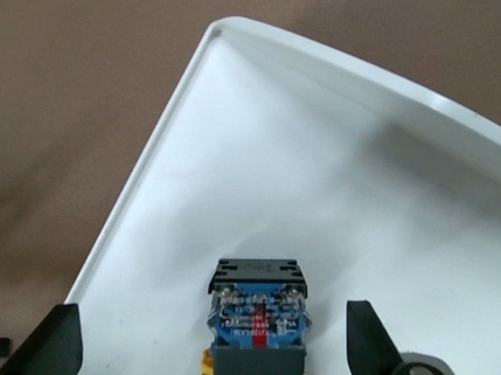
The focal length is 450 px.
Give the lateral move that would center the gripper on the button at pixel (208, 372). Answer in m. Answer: 0.002 m to the left.
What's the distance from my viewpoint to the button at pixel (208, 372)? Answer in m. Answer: Around 0.165 m.
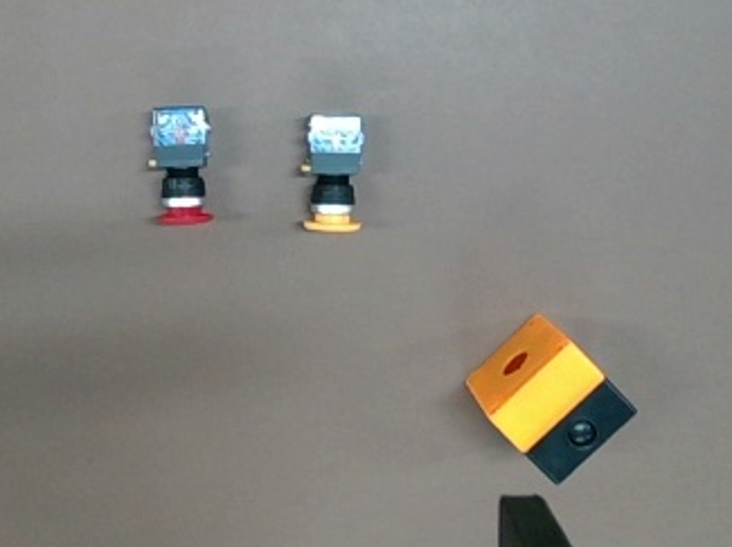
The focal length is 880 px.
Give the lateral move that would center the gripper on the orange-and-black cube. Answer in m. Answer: 0.169 m to the right.
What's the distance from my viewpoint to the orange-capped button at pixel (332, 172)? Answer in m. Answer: Around 0.572 m.
